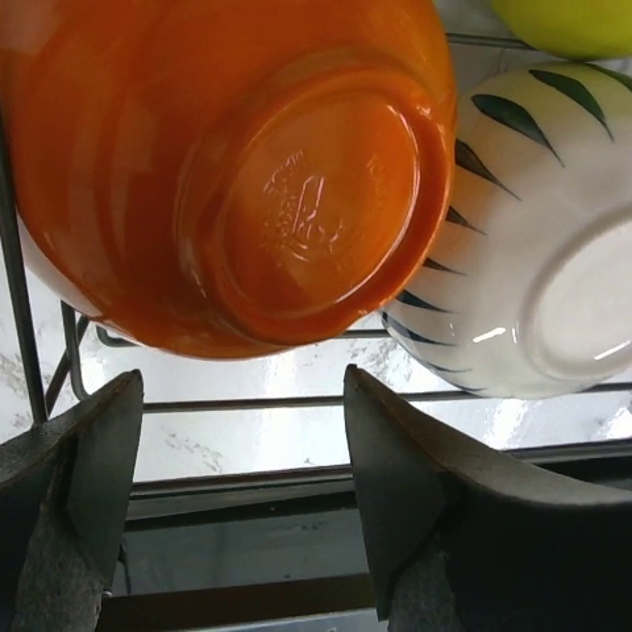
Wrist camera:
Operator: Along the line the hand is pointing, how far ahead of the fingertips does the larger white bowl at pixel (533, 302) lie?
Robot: roughly 13 mm
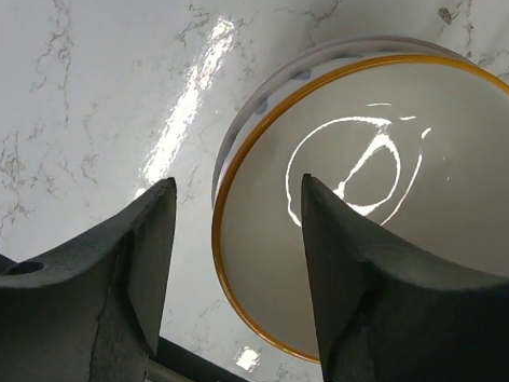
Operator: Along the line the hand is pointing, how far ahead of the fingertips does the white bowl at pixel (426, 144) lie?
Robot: roughly 21 mm
